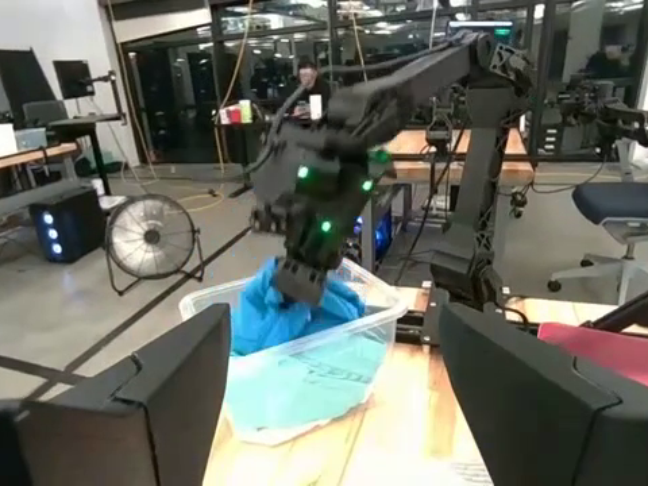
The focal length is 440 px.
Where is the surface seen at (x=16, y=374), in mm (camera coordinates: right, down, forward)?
(-1477, 633, 2006)

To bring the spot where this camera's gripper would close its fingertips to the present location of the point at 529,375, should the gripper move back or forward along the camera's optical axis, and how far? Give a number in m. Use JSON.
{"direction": "back", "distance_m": 0.035}

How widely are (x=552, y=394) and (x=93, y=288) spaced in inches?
125.63

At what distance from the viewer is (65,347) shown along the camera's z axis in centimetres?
220.0

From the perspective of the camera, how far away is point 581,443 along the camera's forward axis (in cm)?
6.4

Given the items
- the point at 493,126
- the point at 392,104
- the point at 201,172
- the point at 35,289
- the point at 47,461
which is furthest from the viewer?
the point at 201,172

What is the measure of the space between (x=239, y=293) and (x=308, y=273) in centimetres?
16.1

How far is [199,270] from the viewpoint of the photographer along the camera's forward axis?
9.838 feet

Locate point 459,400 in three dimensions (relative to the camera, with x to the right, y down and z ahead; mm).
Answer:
(30, 35, 99)

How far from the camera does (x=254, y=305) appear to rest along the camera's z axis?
54.1 centimetres

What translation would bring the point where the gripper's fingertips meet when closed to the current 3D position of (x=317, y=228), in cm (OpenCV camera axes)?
(-1.1, -3.5, 35.3)

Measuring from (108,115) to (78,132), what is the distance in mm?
331

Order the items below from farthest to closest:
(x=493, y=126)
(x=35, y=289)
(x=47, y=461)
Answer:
(x=35, y=289)
(x=493, y=126)
(x=47, y=461)

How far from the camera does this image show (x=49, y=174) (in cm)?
356.6

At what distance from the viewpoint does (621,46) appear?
399.6cm

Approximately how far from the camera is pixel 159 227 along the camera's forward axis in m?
2.798

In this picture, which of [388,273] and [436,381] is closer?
[436,381]

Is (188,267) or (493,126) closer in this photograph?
(493,126)

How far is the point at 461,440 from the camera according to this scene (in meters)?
0.520

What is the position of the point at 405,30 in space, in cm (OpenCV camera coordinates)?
(77.8, -203.6, 423.0)

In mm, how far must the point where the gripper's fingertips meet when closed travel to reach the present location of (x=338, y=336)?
387

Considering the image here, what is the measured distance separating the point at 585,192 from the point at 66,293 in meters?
3.159

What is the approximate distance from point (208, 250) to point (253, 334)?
2.920 metres

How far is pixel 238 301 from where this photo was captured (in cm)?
60.0

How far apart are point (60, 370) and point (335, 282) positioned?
202.4 centimetres

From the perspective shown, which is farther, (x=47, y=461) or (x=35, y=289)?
(x=35, y=289)

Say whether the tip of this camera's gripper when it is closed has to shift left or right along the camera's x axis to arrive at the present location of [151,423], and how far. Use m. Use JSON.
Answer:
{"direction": "left", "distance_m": 0.029}
